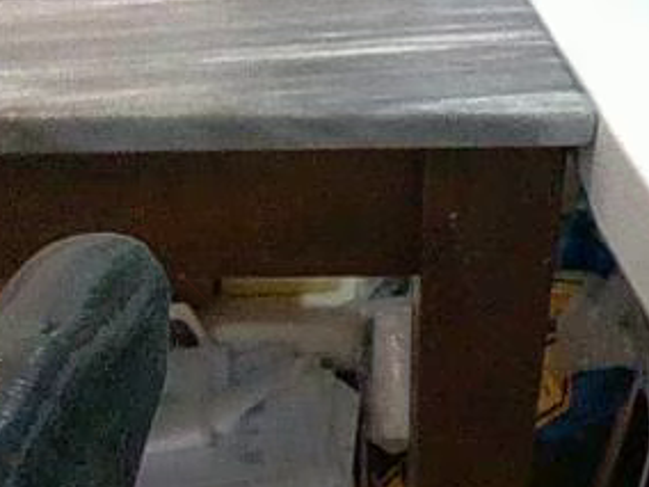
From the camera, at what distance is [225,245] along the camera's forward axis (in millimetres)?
407

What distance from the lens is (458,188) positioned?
385mm

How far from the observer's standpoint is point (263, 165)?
1.232ft

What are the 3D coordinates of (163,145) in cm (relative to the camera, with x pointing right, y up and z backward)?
(-6.1, 3.8, -36.5)

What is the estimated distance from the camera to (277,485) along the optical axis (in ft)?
2.76

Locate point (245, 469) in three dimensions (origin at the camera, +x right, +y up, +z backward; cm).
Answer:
(-7.0, -20.5, -85.3)

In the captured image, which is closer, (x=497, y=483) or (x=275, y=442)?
(x=497, y=483)

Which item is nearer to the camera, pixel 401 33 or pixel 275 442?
pixel 401 33

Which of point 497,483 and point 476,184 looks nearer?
point 476,184

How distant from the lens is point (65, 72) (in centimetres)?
40.3

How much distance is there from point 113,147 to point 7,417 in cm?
30.7

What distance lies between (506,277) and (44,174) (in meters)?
0.20

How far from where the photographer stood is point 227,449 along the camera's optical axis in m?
0.86

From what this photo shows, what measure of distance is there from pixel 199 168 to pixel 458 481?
8.94 inches

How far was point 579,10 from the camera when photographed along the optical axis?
1.608 ft

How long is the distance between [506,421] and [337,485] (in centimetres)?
40.6

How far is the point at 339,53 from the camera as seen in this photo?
0.42 metres

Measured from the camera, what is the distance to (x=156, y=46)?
0.43 m

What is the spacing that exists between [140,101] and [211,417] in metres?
0.55

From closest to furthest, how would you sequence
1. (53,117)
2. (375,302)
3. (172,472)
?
(53,117), (172,472), (375,302)

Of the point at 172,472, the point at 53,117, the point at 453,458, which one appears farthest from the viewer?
the point at 172,472

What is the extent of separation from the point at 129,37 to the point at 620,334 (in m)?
0.52

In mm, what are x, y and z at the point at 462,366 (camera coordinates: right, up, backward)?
(67, -60, -446)
